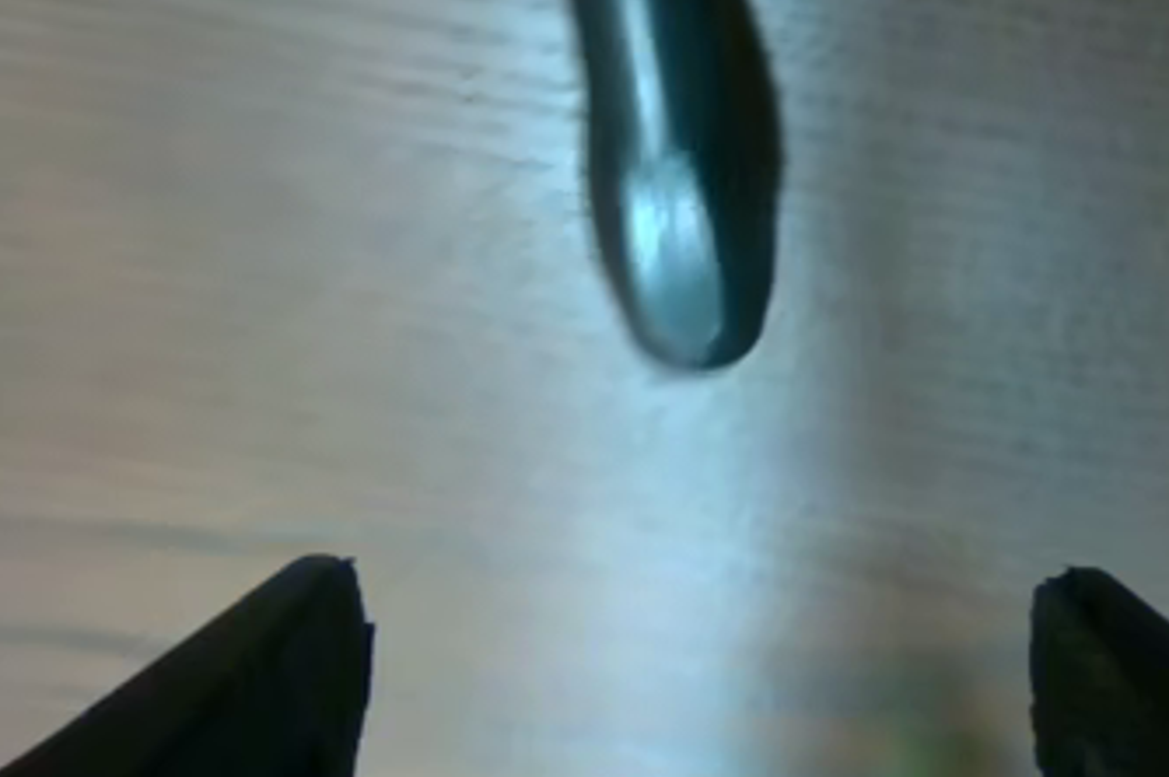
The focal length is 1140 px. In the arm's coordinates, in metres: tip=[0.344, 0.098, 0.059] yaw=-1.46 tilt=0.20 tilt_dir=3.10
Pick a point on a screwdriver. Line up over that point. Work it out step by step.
Screwdriver: at (670, 162)
Spot straight below the gripper: (712, 241)
Gap right in the picture ≈ -0.006 m
Gap up in the picture ≈ 0.012 m
Picture right, in the arm's axes = (cos(yaw), sin(yaw)) = (cos(-1.46), sin(-1.46)) = (0.111, -0.994)
Picture up, in the arm's axes = (-sin(yaw), cos(yaw)) = (0.994, 0.111)
Move = gap right × picture right + gap up × picture up = -0.006 × (0.111, -0.994) + 0.012 × (0.994, 0.111) = (0.011, 0.007) m
New position = tip + move = (0.344, 0.098) + (0.011, 0.007) = (0.355, 0.105) m
Length of the move = √(0.011² + 0.007²) = 0.013 m
Lined up already (within 0.02 m)? 0.013 < 0.02, so yes
